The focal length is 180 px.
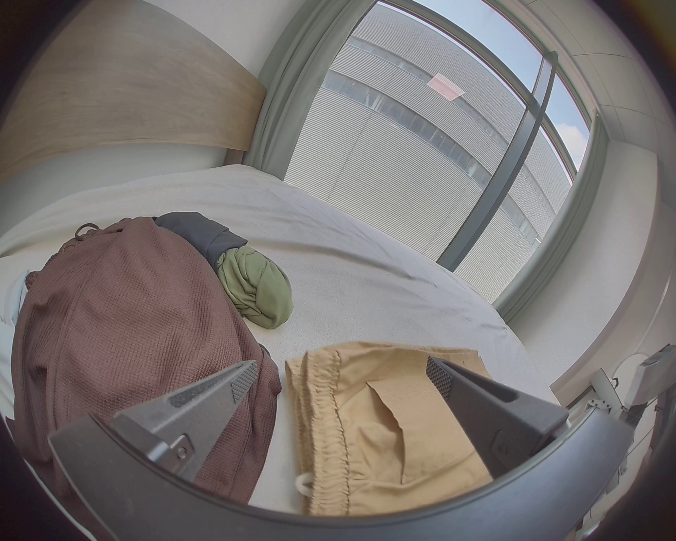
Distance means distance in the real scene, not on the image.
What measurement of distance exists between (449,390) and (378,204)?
49.00 inches

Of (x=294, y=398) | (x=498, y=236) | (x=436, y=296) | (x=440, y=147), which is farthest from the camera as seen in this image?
(x=498, y=236)

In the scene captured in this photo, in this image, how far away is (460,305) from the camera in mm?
677

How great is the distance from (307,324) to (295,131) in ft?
3.529

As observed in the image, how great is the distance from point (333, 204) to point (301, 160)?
35.5 cm

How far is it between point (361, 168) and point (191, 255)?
1.141m

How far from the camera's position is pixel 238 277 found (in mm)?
211

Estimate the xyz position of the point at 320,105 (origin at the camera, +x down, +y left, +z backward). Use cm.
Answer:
(-101.7, 11.3, -87.6)

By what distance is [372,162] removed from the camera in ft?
3.444

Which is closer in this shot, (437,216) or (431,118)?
(431,118)

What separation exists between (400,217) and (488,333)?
2.998ft

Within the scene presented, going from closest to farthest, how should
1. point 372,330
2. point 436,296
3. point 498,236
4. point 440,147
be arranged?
point 372,330 → point 436,296 → point 440,147 → point 498,236

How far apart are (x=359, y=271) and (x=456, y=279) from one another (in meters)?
0.972

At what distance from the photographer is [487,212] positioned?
3.474 feet

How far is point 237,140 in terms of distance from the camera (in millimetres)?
747

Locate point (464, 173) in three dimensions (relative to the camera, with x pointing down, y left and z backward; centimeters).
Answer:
(-70.7, -91.9, -106.3)

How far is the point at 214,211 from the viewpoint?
36.4 centimetres

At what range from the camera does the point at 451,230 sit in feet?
4.193

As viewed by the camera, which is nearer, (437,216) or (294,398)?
(294,398)

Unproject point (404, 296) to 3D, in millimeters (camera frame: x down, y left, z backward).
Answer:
(70, -178, -476)

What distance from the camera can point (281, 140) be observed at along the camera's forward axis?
0.868 metres

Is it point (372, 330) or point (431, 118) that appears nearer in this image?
point (372, 330)

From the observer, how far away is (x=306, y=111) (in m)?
0.811
